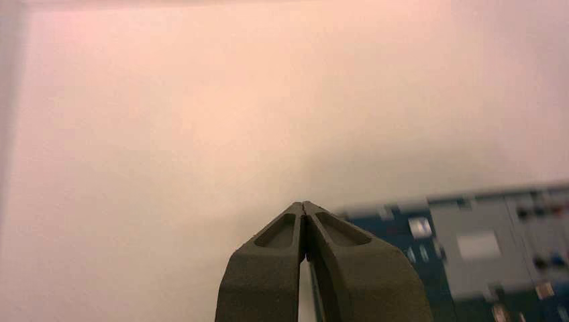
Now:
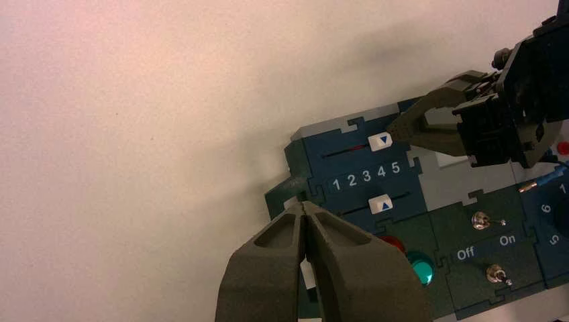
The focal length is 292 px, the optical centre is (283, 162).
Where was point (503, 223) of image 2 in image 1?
[522, 317]
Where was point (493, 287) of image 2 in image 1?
out of view
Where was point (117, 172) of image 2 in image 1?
[179, 223]
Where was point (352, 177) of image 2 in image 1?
hidden
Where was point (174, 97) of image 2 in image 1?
[237, 168]
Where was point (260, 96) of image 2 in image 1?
[307, 176]
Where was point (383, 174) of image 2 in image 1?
[412, 256]
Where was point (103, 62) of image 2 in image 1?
[187, 133]
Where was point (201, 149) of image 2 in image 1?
[253, 214]
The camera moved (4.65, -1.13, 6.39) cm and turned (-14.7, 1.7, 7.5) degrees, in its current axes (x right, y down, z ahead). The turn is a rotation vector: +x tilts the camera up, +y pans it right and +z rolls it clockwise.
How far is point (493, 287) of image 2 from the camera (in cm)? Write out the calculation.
Match in image 1: out of view, so can't triangulate
Depth ≈ 28.2 cm
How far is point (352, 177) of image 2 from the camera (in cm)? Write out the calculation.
Match in image 1: hidden, so can't triangulate
Depth ≈ 27.3 cm
